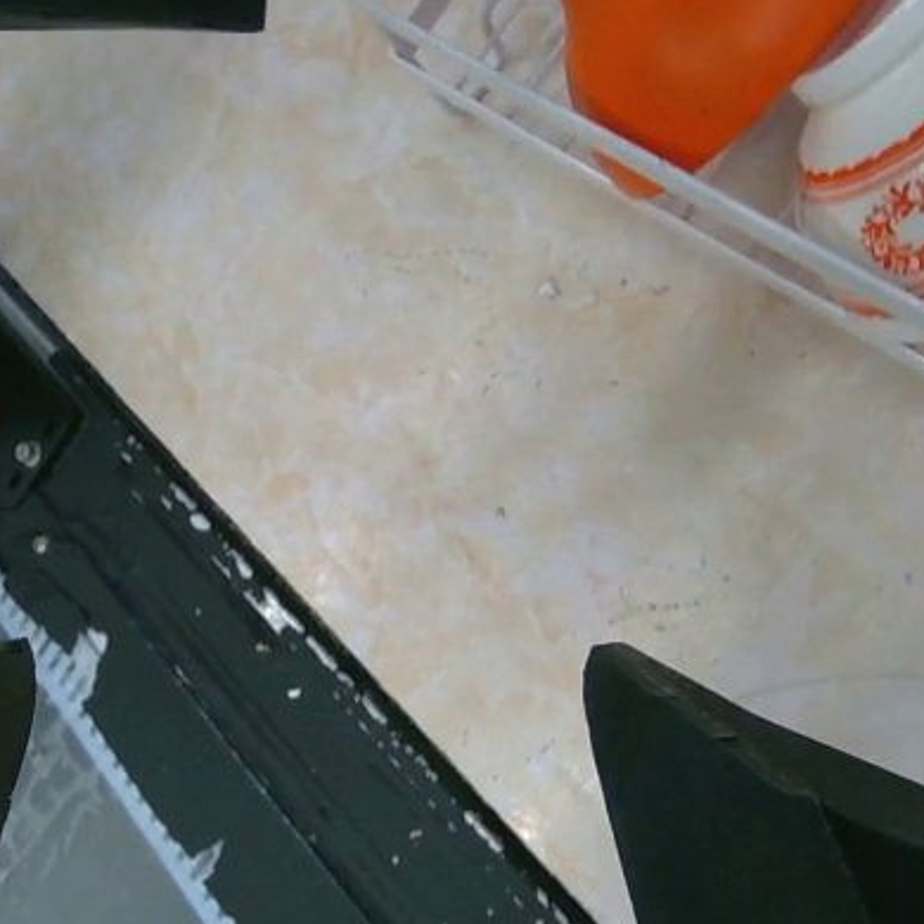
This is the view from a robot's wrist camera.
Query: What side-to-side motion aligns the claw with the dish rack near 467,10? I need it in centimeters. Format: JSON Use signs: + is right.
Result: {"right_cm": 6.3}
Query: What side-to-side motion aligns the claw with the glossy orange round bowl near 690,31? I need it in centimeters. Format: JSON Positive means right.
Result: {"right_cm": 9.1}
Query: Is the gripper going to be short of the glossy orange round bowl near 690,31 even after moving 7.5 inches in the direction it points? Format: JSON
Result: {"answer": false}
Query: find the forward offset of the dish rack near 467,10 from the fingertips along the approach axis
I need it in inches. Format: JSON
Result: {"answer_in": 13.6}
